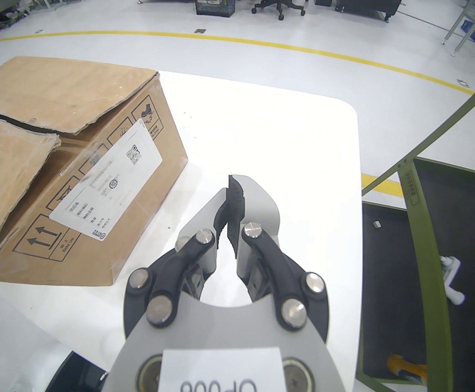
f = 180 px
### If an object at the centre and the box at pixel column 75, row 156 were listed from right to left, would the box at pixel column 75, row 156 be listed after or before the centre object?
After.

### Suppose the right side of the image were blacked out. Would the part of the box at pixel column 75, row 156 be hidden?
No.

